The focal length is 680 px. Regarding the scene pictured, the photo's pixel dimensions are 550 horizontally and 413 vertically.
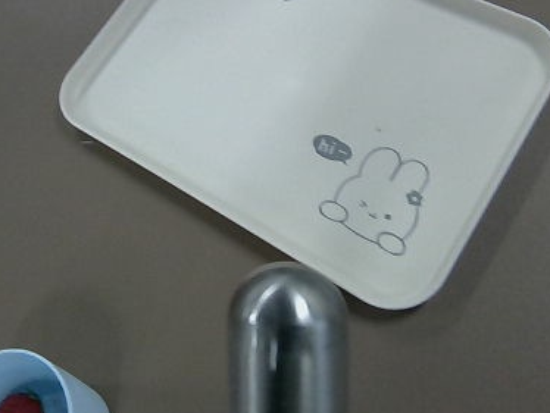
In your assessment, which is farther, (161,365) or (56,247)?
(56,247)

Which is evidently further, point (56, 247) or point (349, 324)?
point (56, 247)

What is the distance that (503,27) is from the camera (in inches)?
18.39

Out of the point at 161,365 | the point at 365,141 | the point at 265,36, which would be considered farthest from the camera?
the point at 265,36

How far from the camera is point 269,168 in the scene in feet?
1.521

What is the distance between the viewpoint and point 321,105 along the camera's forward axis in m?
0.474

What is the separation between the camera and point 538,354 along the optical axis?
0.400 meters

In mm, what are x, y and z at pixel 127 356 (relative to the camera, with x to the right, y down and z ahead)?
(-94, 95, 437)

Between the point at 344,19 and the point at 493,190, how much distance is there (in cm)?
16.4

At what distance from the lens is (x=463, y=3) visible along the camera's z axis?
1.563ft

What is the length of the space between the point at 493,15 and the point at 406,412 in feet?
0.879

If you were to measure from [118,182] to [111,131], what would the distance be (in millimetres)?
42

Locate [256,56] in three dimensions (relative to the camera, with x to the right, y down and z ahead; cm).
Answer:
(-1.3, -11.1, 49.5)

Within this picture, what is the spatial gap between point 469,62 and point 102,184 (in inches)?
10.61

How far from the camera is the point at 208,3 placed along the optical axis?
519 millimetres

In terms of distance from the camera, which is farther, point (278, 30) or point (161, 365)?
point (278, 30)

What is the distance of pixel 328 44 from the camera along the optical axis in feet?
1.603

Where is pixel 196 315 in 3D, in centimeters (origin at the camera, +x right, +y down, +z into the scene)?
(-5.0, 6.9, 43.8)

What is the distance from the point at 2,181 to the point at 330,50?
0.261 meters

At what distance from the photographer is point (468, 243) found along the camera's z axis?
427mm

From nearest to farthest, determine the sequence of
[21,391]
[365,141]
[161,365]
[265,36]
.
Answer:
[21,391], [161,365], [365,141], [265,36]

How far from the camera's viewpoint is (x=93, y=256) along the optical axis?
1.520ft

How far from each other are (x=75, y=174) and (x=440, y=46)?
275 mm
